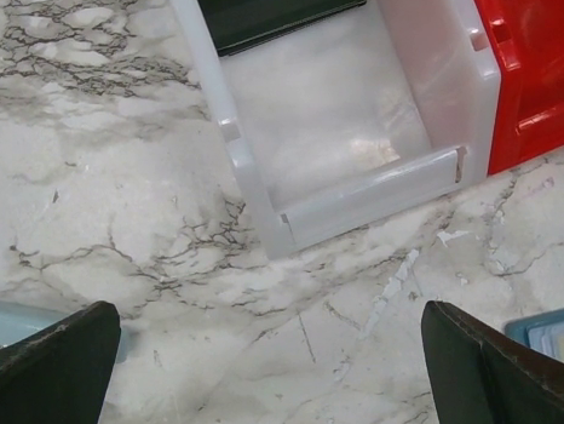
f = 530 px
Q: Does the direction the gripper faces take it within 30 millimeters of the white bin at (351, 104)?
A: no
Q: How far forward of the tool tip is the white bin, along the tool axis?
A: 167 millimeters
